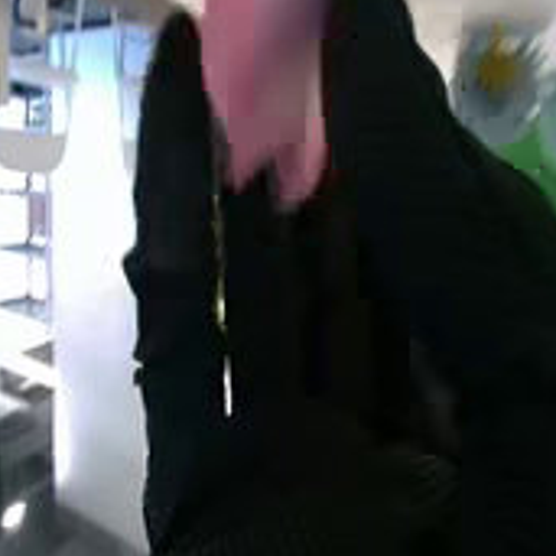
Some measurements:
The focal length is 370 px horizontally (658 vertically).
The distance from the camera to pixel column 89, row 547 comes out to 3.12 metres.
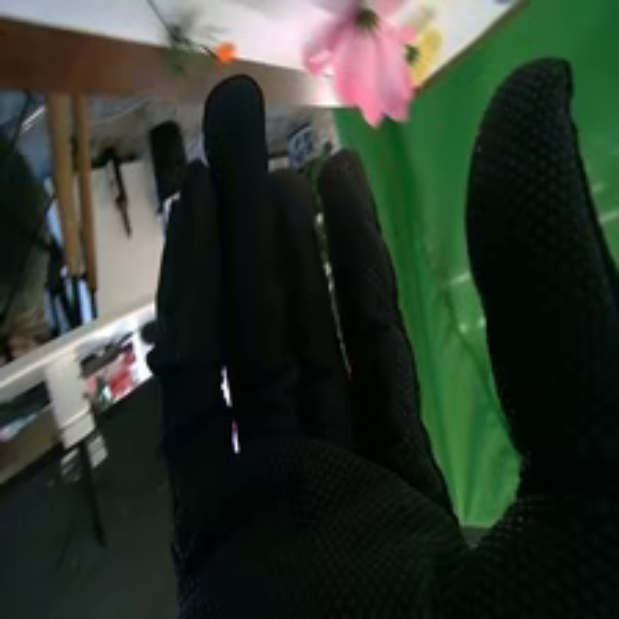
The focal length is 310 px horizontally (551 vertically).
The distance from the camera to the pink flower at column 366, row 53 comes out to 0.18 metres.
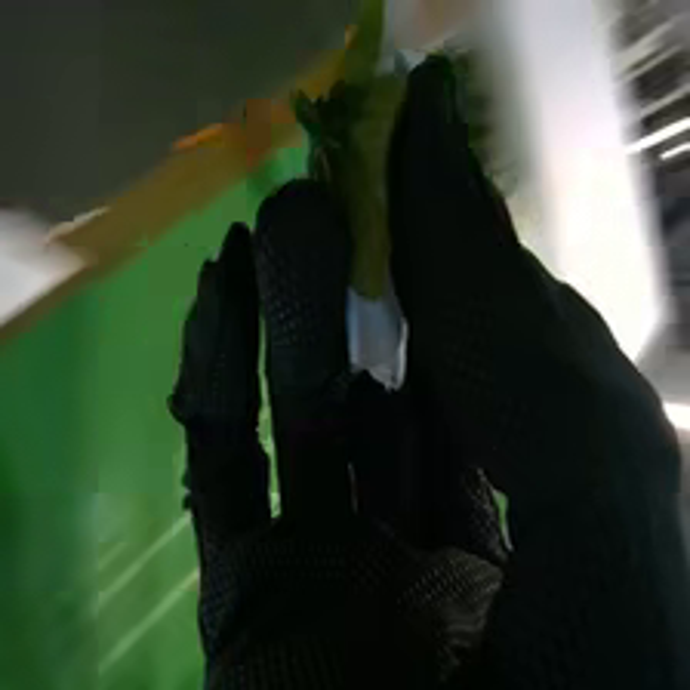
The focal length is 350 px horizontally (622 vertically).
The distance from the camera to pixel column 115, row 140 comes out to 0.23 metres.
